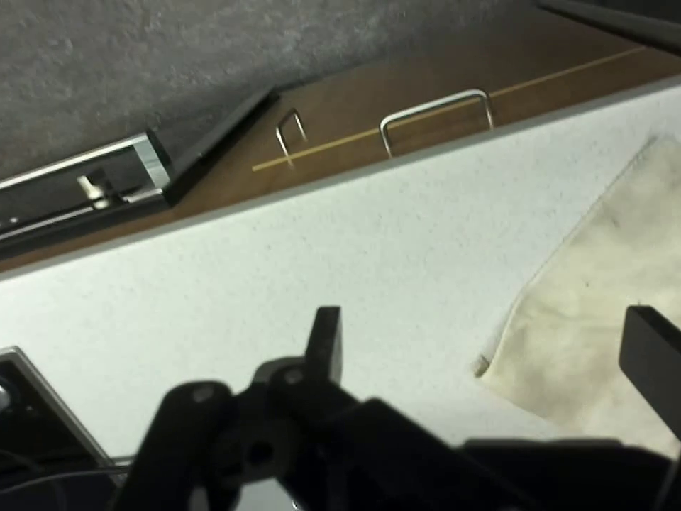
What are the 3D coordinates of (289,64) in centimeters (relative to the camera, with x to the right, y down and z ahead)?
(-12.8, -48.2, 132.5)

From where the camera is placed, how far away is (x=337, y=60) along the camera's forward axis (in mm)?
1301

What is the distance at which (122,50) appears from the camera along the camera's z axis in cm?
138.4

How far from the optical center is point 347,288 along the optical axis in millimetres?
476

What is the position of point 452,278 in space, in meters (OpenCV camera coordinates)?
(0.099, 0.020, 0.454)

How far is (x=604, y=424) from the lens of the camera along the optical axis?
51.7 centimetres

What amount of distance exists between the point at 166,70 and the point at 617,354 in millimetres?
1294

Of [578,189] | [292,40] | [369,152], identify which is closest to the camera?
[578,189]

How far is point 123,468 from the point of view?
2.097 ft

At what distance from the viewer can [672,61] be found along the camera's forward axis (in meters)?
0.425

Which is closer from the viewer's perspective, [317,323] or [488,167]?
[317,323]

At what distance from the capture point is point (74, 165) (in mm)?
818

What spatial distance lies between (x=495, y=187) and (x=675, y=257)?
164mm

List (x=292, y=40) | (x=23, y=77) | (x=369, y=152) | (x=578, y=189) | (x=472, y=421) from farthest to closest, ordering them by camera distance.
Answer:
(x=23, y=77) > (x=292, y=40) > (x=472, y=421) > (x=369, y=152) > (x=578, y=189)

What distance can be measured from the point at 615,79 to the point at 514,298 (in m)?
0.206

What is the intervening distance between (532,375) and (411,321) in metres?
0.134

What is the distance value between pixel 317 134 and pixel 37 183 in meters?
0.487

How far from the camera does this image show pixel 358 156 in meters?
0.491

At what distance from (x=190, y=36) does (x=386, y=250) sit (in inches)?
44.01

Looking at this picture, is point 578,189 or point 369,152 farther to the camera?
point 369,152

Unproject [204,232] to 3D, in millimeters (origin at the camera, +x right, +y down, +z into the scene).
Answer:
(-119, -20, 468)

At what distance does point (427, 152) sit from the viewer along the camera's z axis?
0.418 metres

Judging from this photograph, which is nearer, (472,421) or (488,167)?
(488,167)
